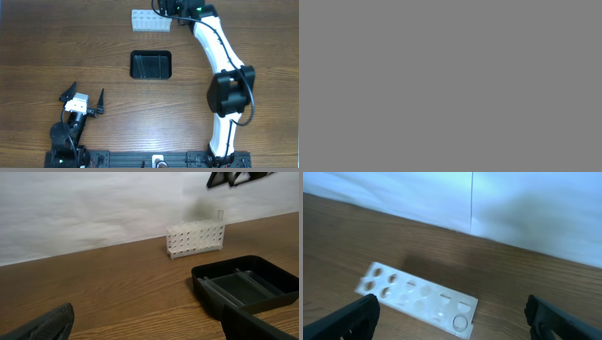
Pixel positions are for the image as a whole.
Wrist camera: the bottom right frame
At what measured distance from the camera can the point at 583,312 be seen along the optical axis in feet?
0.890

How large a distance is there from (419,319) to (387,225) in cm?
24.8

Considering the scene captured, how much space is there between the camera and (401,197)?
0.331 metres

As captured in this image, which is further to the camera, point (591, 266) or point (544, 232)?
point (591, 266)

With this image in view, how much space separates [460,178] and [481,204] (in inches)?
2.28

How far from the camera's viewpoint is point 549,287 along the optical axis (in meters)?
0.295

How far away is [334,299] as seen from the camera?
12.71 inches

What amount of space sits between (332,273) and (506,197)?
399mm

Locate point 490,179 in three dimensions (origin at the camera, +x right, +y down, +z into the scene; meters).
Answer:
(0.056, -0.114, 0.222)

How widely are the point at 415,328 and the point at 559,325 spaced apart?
0.876ft

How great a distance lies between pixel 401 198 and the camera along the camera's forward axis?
33.3cm

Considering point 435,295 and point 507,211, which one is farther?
point 507,211

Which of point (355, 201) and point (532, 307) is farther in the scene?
point (355, 201)

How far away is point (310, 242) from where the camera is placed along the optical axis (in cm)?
39.4

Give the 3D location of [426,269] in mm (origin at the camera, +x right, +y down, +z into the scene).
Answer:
(-56, 27, 332)

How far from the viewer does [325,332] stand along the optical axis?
6.1 cm

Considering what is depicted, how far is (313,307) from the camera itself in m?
0.320
